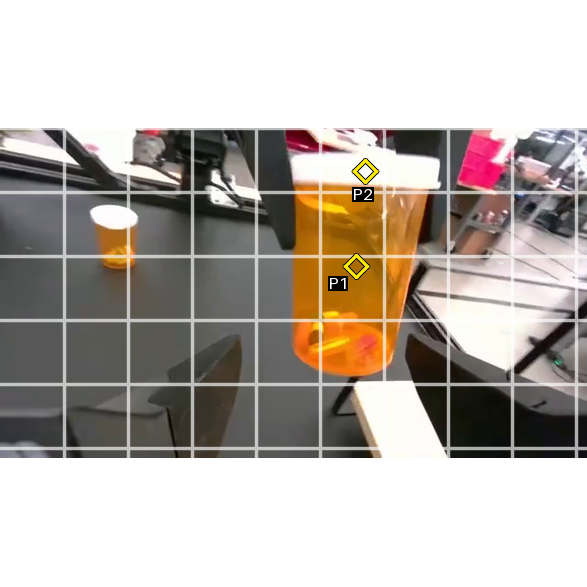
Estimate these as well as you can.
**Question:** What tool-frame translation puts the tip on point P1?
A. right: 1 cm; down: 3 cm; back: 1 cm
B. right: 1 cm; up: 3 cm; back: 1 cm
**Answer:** B

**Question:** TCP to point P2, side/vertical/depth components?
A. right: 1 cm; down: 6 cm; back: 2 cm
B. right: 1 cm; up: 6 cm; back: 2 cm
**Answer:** B

